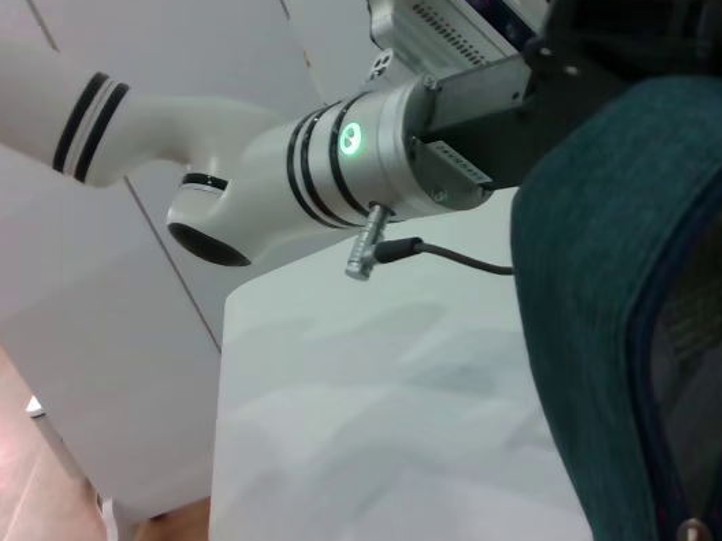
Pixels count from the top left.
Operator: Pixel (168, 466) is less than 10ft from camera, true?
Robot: yes
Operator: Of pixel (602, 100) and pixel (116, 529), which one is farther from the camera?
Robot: That's pixel (116, 529).
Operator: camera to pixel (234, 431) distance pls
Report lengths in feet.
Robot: 1.6ft from the camera.
